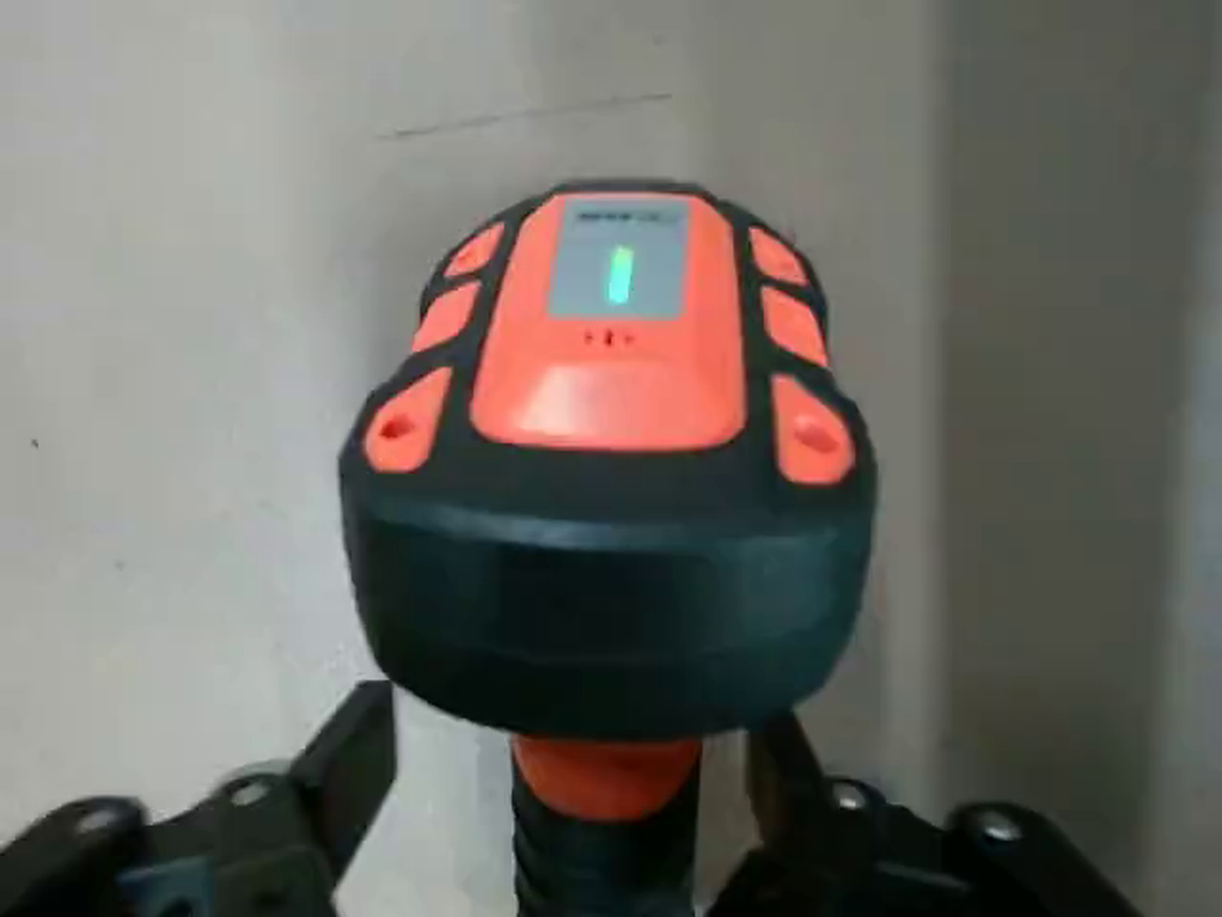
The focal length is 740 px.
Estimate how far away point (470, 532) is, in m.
0.08
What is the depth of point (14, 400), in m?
0.17
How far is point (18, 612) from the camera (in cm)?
18.8
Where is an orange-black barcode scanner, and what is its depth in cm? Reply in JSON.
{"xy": [608, 469], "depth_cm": 8.3}
